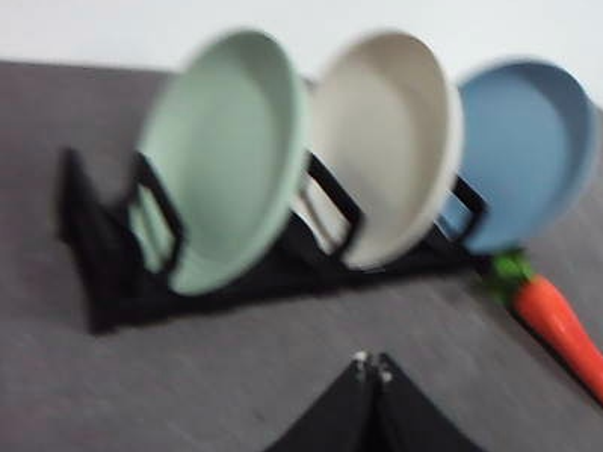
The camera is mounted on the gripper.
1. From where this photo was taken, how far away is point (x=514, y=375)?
About 53.8 centimetres
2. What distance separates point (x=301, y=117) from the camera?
About 45.3 centimetres
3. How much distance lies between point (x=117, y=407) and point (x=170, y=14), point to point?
About 53.0 centimetres
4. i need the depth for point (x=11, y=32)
About 76.3 centimetres
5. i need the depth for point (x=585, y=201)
About 83.1 centimetres
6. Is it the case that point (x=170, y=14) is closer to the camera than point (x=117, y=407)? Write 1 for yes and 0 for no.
0
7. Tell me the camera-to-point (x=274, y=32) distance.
About 89.9 centimetres
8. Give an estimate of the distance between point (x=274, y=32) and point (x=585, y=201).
About 45.2 centimetres
